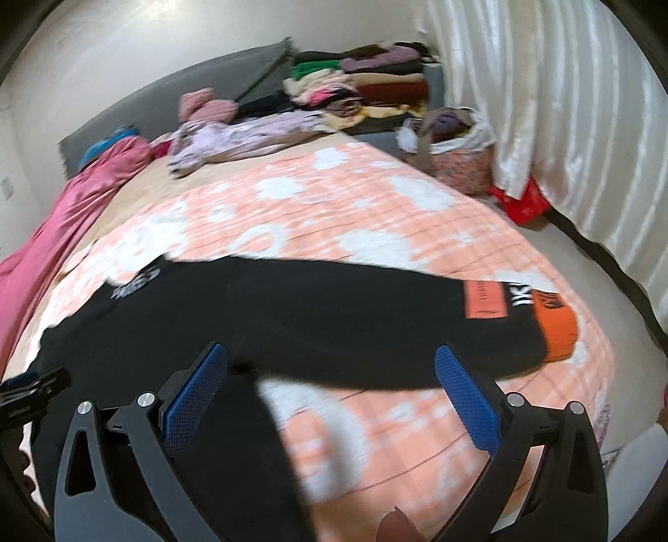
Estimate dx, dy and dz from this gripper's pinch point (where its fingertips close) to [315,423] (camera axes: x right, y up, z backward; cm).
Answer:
(-1.4, -7.6, -4.0)

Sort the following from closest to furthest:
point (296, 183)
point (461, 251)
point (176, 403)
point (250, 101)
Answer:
point (176, 403)
point (461, 251)
point (296, 183)
point (250, 101)

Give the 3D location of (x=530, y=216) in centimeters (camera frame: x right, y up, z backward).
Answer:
(102.5, 29.7, -100.6)

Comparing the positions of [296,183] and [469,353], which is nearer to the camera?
[469,353]

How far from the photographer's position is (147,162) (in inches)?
47.22

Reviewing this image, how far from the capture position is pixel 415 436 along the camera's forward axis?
15.2 centimetres

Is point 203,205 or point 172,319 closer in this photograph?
point 172,319

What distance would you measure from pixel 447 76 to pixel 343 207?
5.299 feet

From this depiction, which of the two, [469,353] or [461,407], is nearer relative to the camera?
[461,407]

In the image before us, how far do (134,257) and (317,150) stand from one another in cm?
54.0

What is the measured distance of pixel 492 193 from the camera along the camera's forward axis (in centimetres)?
117.4

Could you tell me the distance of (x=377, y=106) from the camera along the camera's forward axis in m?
1.350

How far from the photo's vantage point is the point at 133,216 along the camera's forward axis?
0.561 meters

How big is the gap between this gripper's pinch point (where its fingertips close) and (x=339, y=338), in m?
0.081

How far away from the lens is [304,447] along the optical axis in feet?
0.516

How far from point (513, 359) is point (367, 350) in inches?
5.15

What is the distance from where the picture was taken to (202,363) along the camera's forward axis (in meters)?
0.089

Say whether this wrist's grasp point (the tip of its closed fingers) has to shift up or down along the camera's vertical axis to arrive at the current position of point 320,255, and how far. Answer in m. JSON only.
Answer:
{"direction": "up", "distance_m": 0.058}

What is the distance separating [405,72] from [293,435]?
189.7 cm

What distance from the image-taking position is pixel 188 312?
0.253 meters

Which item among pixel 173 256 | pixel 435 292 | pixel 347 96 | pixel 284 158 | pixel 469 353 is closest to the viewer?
pixel 469 353

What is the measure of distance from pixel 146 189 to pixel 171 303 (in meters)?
0.792

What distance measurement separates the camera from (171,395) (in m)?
0.067

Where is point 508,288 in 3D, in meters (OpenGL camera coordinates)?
(0.186, -0.015, -0.224)

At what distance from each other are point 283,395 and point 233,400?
0.140 feet

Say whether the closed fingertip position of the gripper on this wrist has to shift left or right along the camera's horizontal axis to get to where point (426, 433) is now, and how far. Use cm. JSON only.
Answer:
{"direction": "right", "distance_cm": 6.8}

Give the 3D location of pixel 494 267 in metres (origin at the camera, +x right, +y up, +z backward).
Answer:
(0.196, 0.008, -0.264)
